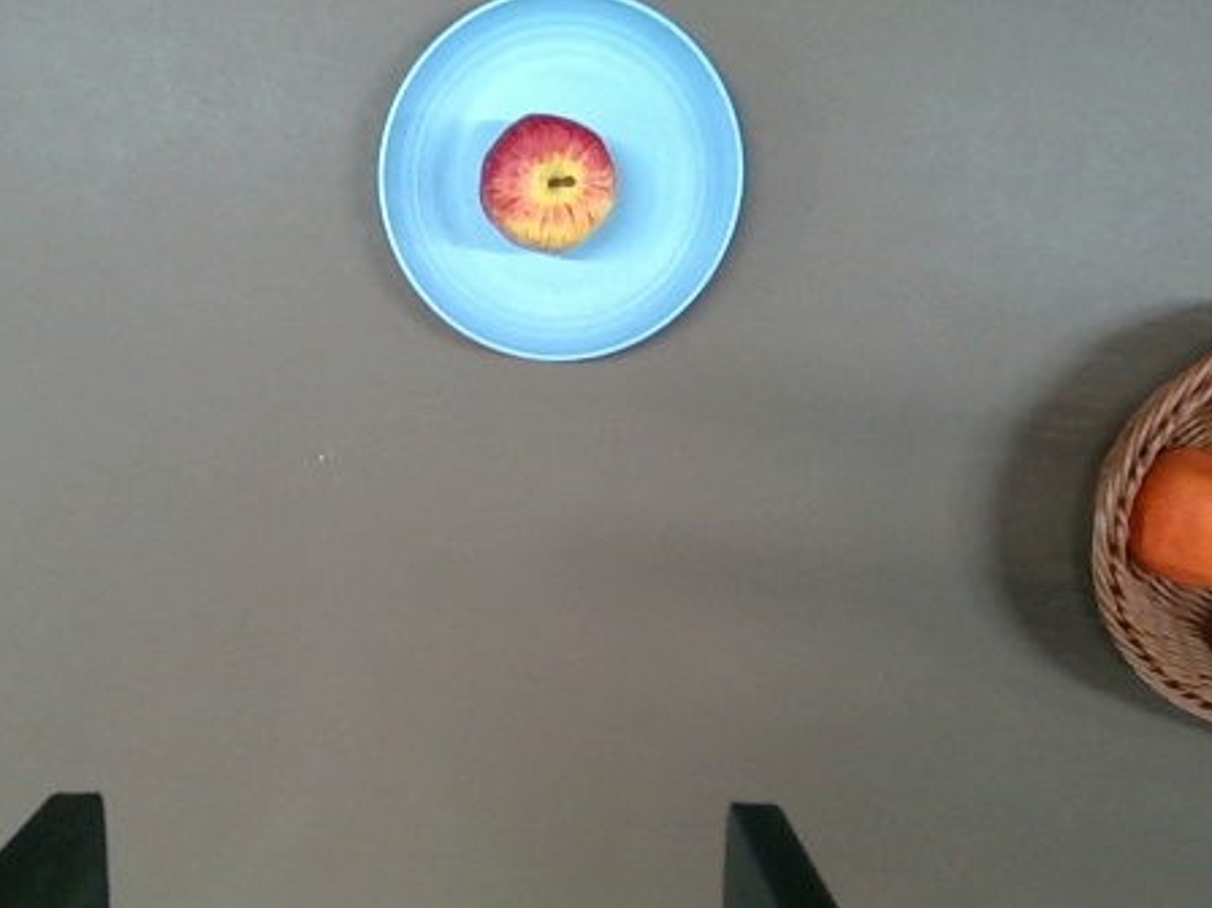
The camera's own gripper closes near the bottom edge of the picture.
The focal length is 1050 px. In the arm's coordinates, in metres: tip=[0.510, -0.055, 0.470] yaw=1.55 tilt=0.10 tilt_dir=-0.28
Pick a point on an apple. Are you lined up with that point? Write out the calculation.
Apple: at (549, 182)
Where the gripper would land: (486, 422)
Gap right in the image: about 0.035 m
Gap up in the image: about 0.133 m
Image right, in the arm's axes = (cos(yaw), sin(yaw)) = (cos(1.55), sin(1.55)) = (0.021, 1.000)
Image up, in the arm's axes = (-sin(yaw), cos(yaw)) = (-1.000, 0.021)
Move = gap right * image right + gap up * image up = 0.035 * (0.021, 1.000) + 0.133 * (-1.000, 0.021) = (-0.132, 0.038) m
Target = tip + move = (0.510, -0.055) + (-0.132, 0.038) = (0.378, -0.017) m
Distance to move = sqrt((-0.132)^2 + 0.038^2) = 0.137 m
Lined up (within 0.02 m)? 0.137 >= 0.02, so no
